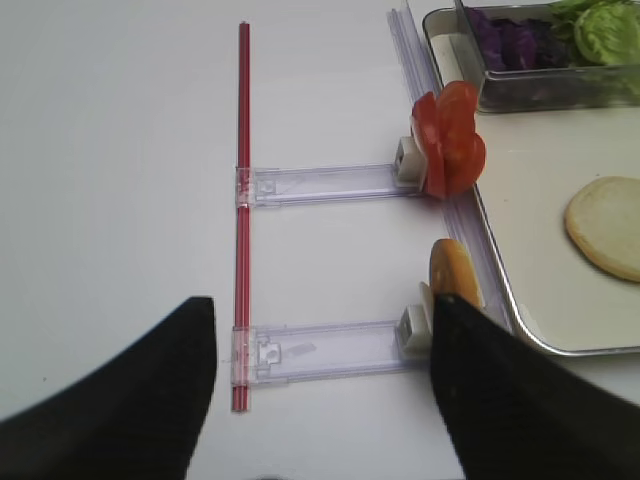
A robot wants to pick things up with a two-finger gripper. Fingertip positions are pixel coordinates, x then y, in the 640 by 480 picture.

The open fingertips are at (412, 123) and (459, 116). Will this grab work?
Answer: No

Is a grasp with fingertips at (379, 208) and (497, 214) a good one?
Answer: No

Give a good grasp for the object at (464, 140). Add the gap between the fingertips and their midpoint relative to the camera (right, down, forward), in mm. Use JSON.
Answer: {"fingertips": [[396, 130], [490, 177]], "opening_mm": 84, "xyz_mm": [96, -51, 391]}

